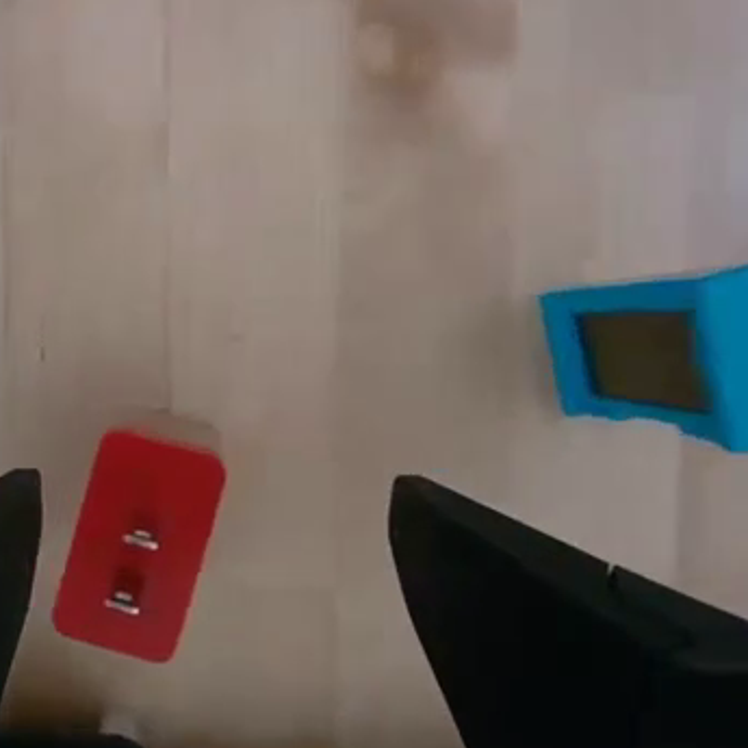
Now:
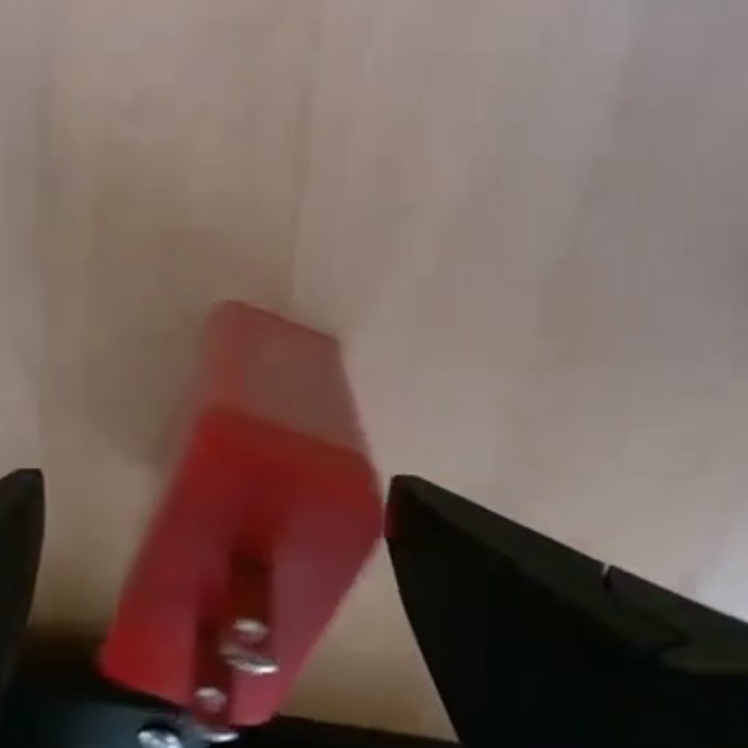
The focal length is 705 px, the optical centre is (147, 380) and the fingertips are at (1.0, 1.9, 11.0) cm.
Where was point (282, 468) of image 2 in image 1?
[159, 460]
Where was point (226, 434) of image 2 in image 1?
[123, 445]
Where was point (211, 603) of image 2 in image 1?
[122, 557]
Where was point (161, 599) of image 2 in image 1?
[92, 564]
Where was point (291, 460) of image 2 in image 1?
[165, 456]
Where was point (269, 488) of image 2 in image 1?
[154, 479]
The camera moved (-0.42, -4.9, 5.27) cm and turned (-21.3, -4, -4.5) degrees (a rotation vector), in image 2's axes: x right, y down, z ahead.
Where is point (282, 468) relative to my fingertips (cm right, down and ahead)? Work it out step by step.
Same point in image 1: (159, 460)
Lens distortion: small
Corrected for the turn = (159, 460) rotated by (21.3, 4, 4.5) degrees = (214, 196)
Shift in y = 196 - 468 = -272 px
Pixels from centre = 196 - 380 = -184 px
Depth = (focal length * move down - pixels from centre * move ahead) / shift = (705 * (-4.9) - (-184) * 5.27) / (-272) = (-3454.5 - (-969.68)) / (-272) = -2484.82 / (-272) = 9.1 cm
Right of the camera = (x - centre x) * depth / focal length = (282 - 147) * 9.1 / 705 = 1.7 cm
Down from the camera = (y - centre y) * depth / focal length = (468 - 380) * 9.1 / 705 = 1.1 cm
From the fingertips = (right, down, depth) - fingertips = (1.7, 1.1, 9.1) - (1.0, 1.9, 11.0) = (0.7, -0.8, -1.9) cm
Between the fingers? maybe
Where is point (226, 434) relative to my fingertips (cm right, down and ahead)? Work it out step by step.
Same point in image 1: (123, 445)
Lens distortion: small
Corrected for the turn = (123, 445) rotated by (21.3, 4, 4.5) degrees = (178, 177)
Shift in y = 177 - 434 = -257 px
Pixels from centre = 177 - 380 = -203 px
Depth = (focal length * move down - pixels from centre * move ahead) / shift = (705 * (-4.9) - (-203) * 5.27) / (-257) = (-3454.5 - (-1069.81)) / (-257) = -2384.69 / (-257) = 9.3 cm
Right of the camera = (x - centre x) * depth / focal length = (226 - 147) * 9.3 / 705 = 1.0 cm
Down from the camera = (y - centre y) * depth / focal length = (434 - 380) * 9.3 / 705 = 0.7 cm
From the fingertips = (right, down, depth) - fingertips = (1.0, 0.7, 9.3) - (1.0, 1.9, 11.0) = (0.0, -1.2, -1.7) cm
Between the fingers? maybe
